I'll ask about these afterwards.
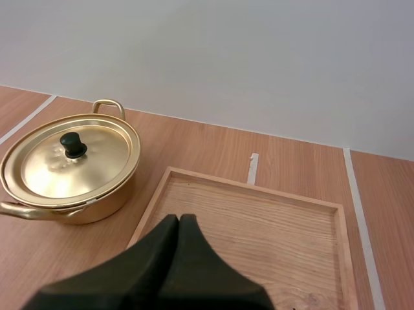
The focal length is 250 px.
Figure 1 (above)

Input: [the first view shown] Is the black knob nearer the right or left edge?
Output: left
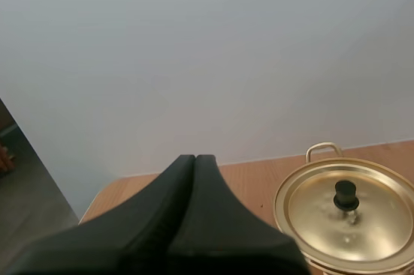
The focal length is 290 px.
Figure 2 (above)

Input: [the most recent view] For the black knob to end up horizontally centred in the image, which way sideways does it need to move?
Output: left
